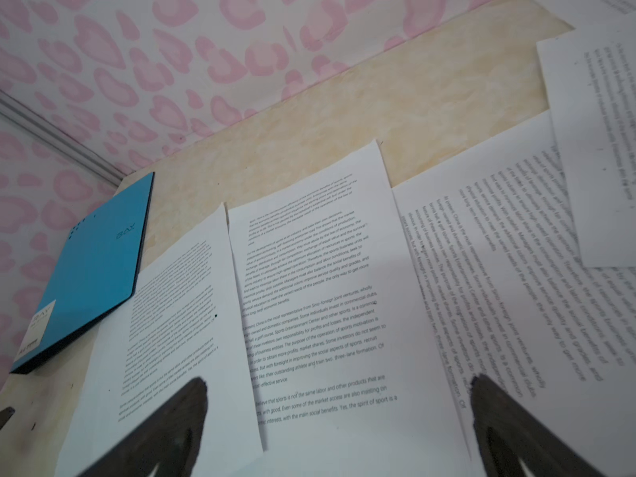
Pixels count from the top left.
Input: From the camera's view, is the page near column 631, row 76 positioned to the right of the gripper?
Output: Yes.
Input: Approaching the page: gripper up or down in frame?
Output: Up.
